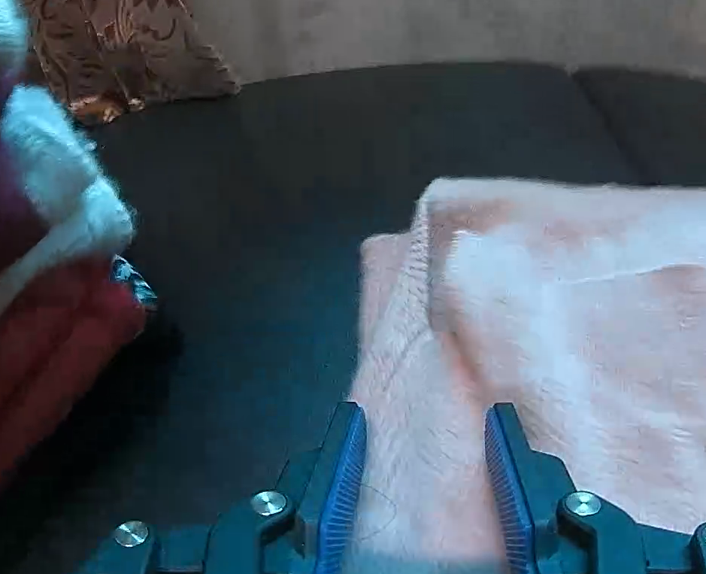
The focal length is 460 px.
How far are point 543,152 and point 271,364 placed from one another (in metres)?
0.259

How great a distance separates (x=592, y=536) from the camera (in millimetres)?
67

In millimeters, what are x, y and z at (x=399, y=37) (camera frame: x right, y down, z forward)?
(46, -290, 486)

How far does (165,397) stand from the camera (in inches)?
9.05

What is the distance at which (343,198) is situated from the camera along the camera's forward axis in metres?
0.324

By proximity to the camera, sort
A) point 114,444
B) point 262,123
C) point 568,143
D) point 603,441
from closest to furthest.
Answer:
point 603,441 → point 114,444 → point 568,143 → point 262,123

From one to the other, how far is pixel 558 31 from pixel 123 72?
0.508 meters

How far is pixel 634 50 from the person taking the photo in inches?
16.86

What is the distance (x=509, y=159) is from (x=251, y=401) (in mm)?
254

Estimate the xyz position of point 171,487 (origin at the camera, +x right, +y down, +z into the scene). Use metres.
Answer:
(-0.089, 0.094, 0.194)

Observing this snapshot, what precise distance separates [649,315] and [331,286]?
170 mm

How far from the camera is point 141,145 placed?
472 mm

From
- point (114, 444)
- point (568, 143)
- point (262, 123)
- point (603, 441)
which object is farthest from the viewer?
point (262, 123)

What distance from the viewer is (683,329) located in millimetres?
166

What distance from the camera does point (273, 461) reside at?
0.196 m

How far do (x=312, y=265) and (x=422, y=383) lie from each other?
0.126 m

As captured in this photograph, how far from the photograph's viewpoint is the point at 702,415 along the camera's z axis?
0.453 ft

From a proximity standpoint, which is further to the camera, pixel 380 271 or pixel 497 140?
pixel 497 140

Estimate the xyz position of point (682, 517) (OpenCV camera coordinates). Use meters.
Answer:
(0.108, 0.080, 0.114)

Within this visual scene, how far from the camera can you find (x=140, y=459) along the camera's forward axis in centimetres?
20.6

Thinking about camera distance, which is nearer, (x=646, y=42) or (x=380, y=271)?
(x=380, y=271)

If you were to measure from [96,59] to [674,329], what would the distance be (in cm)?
59.1

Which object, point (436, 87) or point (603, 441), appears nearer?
point (603, 441)
